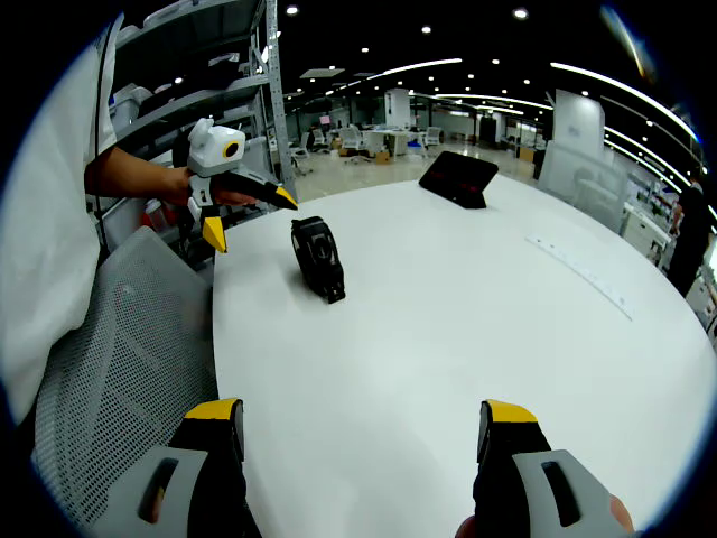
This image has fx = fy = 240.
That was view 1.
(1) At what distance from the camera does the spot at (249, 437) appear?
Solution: Around 6.4 inches.
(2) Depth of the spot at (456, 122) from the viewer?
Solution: 175.9 inches, roughly.
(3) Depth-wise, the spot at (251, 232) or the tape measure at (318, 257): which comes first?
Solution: The tape measure at (318, 257) sits closer.
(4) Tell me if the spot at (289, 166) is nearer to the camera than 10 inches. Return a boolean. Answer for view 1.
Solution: False
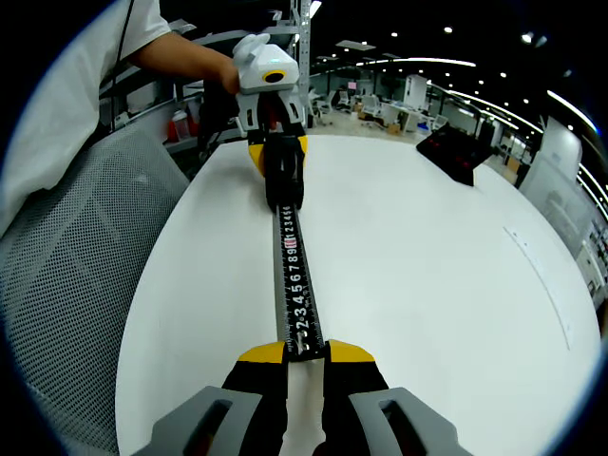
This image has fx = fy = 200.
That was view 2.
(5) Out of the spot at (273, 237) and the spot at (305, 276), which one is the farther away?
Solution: The farther one is the spot at (273, 237).
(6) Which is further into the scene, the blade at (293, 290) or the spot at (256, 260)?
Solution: the spot at (256, 260)
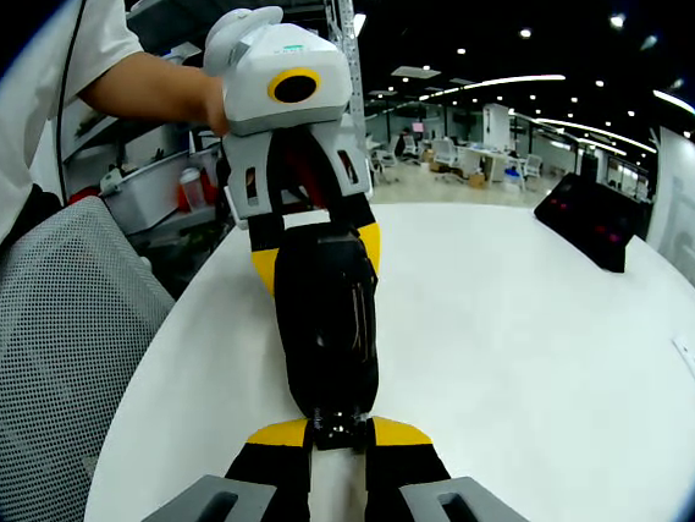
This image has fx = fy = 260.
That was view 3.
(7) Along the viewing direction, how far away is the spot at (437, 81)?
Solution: The depth is 159.9 inches.
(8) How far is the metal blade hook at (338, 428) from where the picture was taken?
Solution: Roughly 4.0 inches.
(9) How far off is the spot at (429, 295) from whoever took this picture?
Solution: I'd estimate 8.5 inches.
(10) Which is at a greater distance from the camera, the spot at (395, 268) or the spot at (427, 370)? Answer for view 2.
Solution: The more distant is the spot at (395, 268).
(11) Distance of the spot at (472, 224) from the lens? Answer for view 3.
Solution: Somewhere near 14.6 inches.
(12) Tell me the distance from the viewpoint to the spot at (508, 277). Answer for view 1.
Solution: 12.5 inches from the camera.
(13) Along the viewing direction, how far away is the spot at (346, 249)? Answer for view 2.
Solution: About 7.9 inches.
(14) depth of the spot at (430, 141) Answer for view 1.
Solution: The camera is 164.3 inches from the spot at (430, 141).
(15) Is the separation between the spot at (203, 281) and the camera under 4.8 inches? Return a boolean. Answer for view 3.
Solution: False
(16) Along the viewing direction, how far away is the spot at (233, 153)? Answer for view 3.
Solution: About 5.9 inches from the camera.
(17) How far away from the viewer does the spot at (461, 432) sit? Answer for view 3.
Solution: Close to 4.2 inches.
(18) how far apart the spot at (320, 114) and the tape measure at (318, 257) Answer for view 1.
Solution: Close to 234.8 inches.
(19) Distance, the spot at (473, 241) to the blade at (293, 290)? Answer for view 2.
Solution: Somewhere around 10.5 inches.
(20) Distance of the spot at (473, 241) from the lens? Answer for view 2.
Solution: Approximately 8.7 inches.
